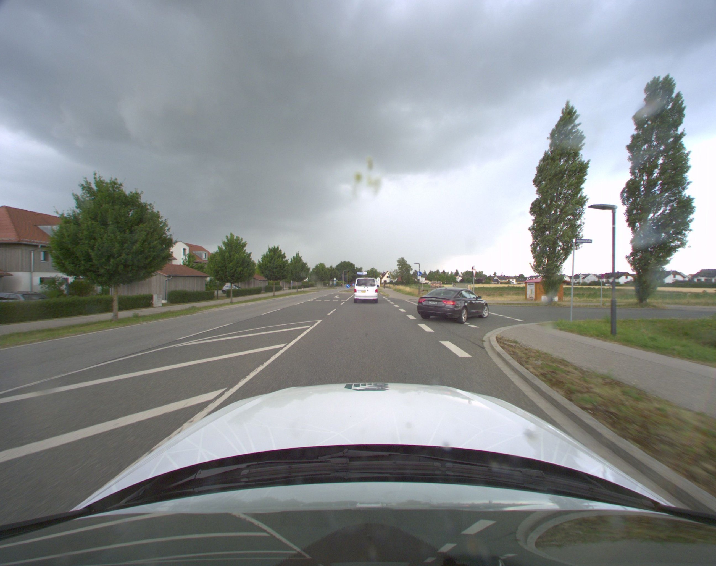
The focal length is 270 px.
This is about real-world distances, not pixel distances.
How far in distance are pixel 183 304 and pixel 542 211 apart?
33.6 m

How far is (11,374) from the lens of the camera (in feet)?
15.5

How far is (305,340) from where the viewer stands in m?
7.14

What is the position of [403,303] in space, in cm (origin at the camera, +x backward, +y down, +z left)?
(-2070, 166, -312)

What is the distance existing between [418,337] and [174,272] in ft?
98.3

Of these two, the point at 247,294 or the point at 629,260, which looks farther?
the point at 247,294

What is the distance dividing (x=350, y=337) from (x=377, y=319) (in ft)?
12.3

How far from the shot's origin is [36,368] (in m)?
5.03

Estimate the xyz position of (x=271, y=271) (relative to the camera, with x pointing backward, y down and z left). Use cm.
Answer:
(-3688, -130, 1254)

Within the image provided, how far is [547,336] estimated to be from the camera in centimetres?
832

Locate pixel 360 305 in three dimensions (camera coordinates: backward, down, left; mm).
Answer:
(-18615, 1628, 152)

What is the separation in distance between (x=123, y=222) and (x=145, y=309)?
11.6 meters

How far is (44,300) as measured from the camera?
1625 centimetres

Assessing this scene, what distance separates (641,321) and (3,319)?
31.6 m

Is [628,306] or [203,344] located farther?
[628,306]

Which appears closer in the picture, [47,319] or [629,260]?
[47,319]

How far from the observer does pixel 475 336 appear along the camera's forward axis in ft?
25.2

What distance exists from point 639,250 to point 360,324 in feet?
79.1

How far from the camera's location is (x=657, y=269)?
792 inches

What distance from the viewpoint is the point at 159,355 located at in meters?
5.82

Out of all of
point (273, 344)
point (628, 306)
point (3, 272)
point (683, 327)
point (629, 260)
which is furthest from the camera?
point (3, 272)

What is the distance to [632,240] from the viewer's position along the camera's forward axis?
20.9 m

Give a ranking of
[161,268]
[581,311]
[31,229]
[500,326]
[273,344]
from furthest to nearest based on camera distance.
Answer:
[31,229] → [581,311] → [161,268] → [500,326] → [273,344]
